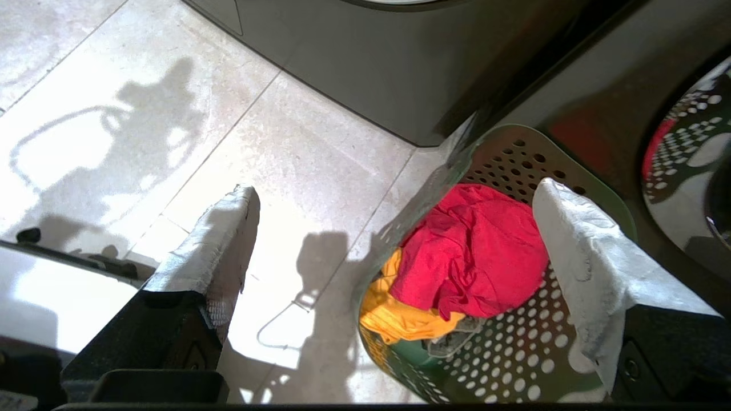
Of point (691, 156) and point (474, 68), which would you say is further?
point (474, 68)

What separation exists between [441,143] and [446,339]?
0.40 metres

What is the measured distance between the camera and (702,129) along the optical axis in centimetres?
38.1

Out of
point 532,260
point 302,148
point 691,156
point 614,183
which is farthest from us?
point 302,148

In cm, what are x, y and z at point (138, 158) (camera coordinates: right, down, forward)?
(-43.0, -8.7, 69.3)

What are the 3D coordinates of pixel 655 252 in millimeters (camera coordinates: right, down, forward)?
(446, 73, 573)

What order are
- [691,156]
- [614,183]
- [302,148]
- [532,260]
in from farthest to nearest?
[302,148] → [532,260] → [614,183] → [691,156]

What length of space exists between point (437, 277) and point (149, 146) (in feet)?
1.91

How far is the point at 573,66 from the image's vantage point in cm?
43.9

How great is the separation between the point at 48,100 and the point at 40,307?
0.47 m

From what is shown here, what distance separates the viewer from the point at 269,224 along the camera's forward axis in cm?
71.3

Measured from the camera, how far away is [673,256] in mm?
558

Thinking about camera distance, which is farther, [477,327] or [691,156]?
[477,327]

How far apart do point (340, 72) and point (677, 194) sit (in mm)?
536

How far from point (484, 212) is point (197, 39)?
0.66 metres

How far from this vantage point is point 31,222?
2.098 ft

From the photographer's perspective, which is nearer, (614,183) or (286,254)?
(614,183)

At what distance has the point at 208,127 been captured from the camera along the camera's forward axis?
73.0cm

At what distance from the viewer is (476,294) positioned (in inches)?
23.62

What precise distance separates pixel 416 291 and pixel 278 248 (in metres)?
0.27

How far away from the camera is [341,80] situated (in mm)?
695

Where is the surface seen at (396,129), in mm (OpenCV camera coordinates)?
(57, -154, 764)

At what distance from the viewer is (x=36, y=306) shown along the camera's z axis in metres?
0.41
